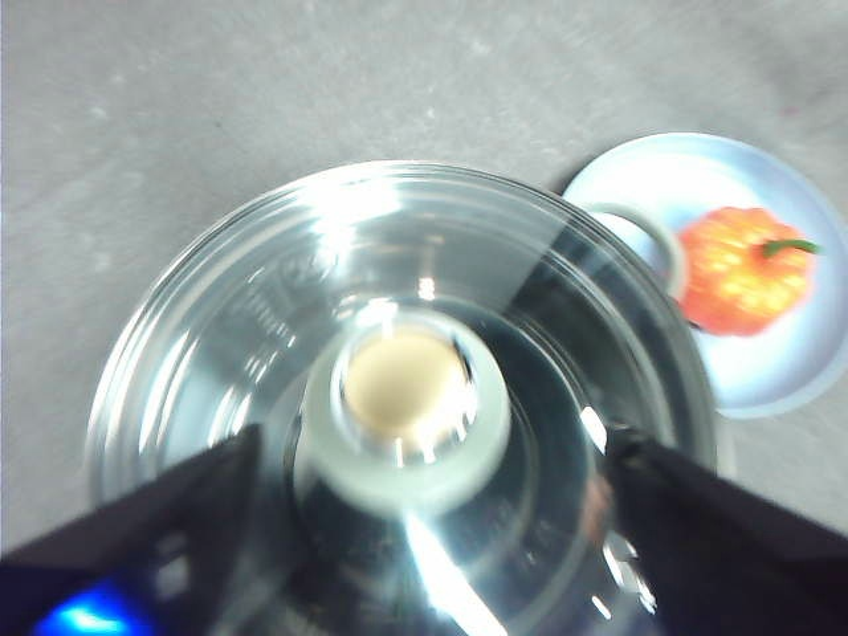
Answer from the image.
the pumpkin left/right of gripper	right
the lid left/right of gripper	left
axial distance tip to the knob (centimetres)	4
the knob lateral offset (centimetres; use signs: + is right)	-1
